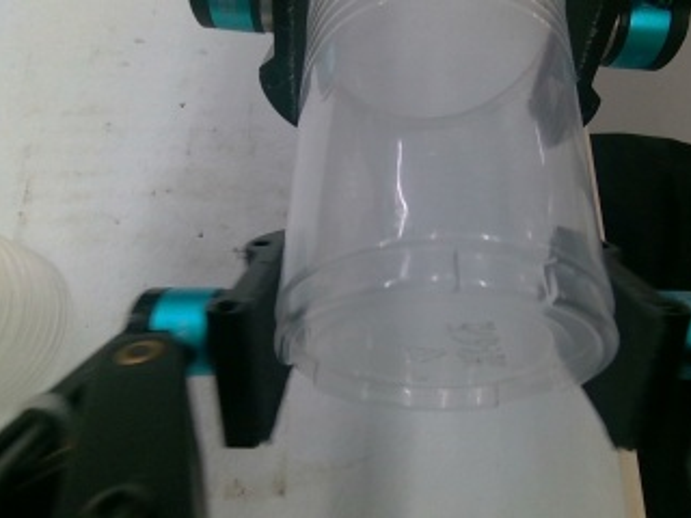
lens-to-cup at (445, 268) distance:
2.7 in
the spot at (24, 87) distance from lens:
9.4 in
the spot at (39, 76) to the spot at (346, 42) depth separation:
6.1 in
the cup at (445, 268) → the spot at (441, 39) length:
1.6 in
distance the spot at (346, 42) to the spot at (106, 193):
6.9 in
